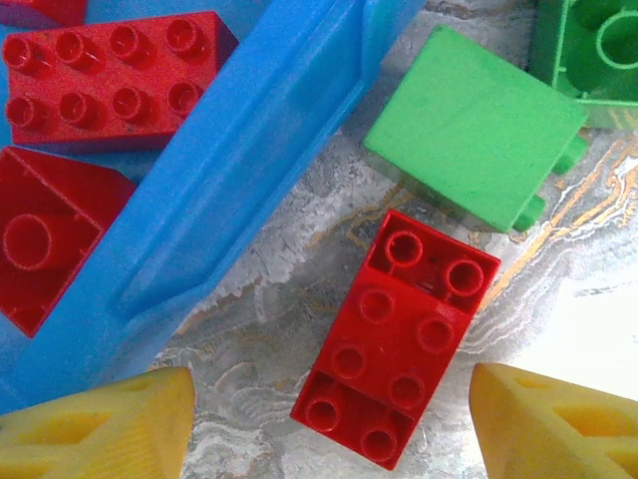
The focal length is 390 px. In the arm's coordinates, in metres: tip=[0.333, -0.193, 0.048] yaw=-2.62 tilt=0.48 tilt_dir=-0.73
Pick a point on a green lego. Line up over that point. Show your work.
Green lego: pixel (477, 130)
Where the gripper would land: (335, 373)
Error right in the image ≈ 0.034 m
Error up in the image ≈ 0.059 m
Image right, in the arm's axes = (cos(yaw), sin(yaw)) = (cos(-2.62), sin(-2.62)) = (-0.867, -0.498)
Image up, in the arm's axes = (-sin(yaw), cos(yaw)) = (0.498, -0.867)
Move = error right × image right + error up × image up = 0.034 × (-0.867, -0.498) + 0.059 × (0.498, -0.867) = (0.000, -0.068) m
Target = tip + move = (0.333, -0.193) + (0.000, -0.068) = (0.333, -0.261) m
Length of the move = √(0.000² + (-0.068)²) = 0.068 m
Lined up before the move (within 0.02 m)? 0.068 ≥ 0.02, so no
